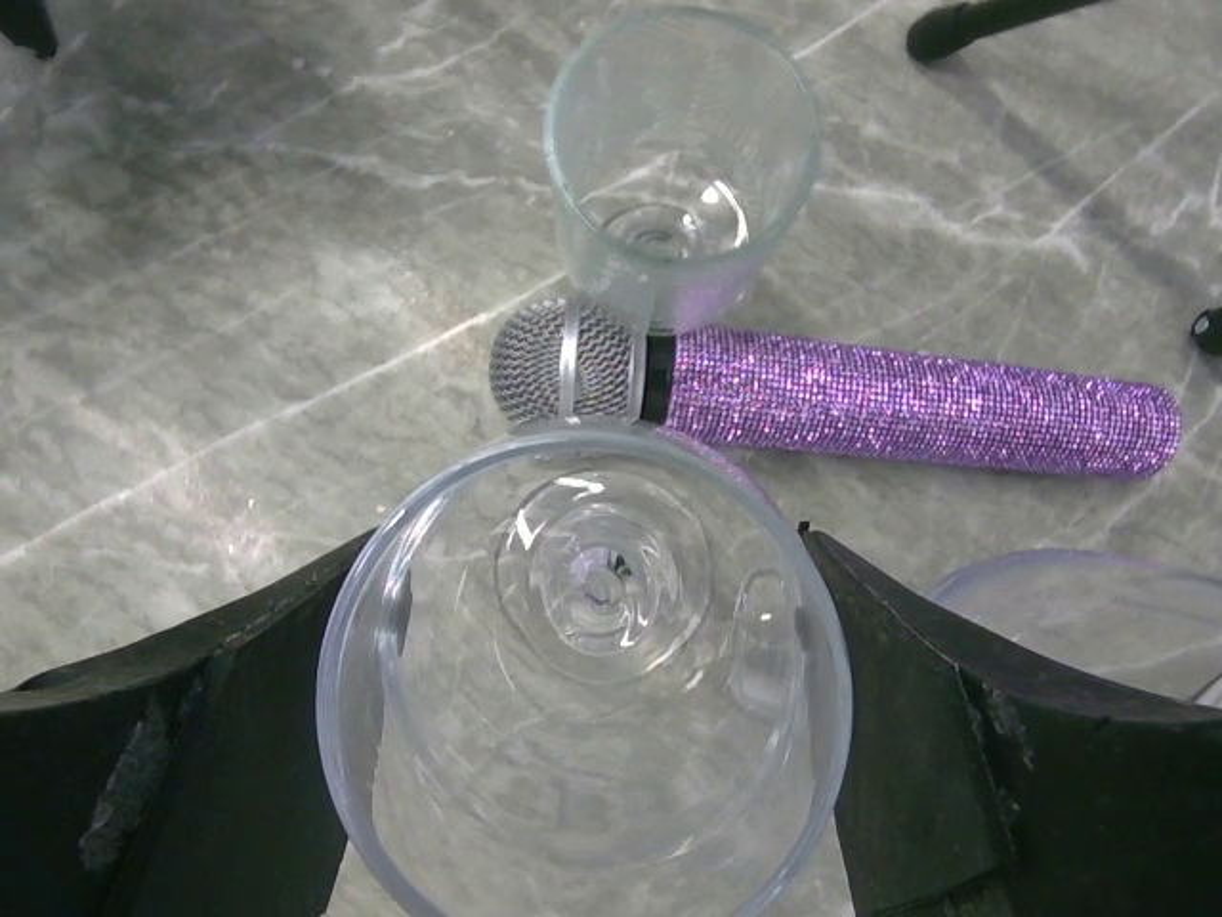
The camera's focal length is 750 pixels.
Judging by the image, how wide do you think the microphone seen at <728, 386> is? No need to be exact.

Best guess: 4 cm.

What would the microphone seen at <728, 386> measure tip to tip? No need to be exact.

I'd say 24 cm.

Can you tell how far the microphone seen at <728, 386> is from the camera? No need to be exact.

The depth is 25 cm.

